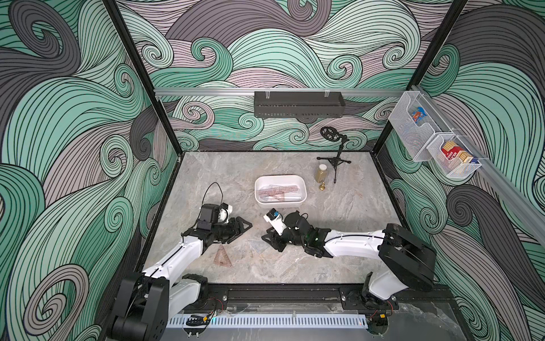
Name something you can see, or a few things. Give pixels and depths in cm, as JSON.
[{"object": "white plastic storage box", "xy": [277, 191], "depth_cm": 103.9}, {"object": "red straight ruler", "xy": [272, 190], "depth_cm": 104.6}, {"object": "pink tall triangle ruler", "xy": [280, 197], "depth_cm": 102.6}, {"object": "black tripod microphone stand", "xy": [331, 134], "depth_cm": 98.5}, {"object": "white perforated cable duct", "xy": [344, 319], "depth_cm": 71.1}, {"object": "blue packet in bin", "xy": [420, 113], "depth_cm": 84.9}]
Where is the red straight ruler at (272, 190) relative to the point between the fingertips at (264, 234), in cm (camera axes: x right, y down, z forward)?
3.7, -15.2, 22.1
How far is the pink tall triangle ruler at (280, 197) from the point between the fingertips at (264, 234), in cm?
24.6
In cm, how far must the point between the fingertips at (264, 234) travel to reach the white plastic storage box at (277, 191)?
26.7
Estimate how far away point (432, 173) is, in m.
0.856
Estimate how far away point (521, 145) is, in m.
0.551
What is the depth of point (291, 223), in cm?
65.4
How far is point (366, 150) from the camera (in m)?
1.268
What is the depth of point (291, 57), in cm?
87.2
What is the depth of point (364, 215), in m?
0.973
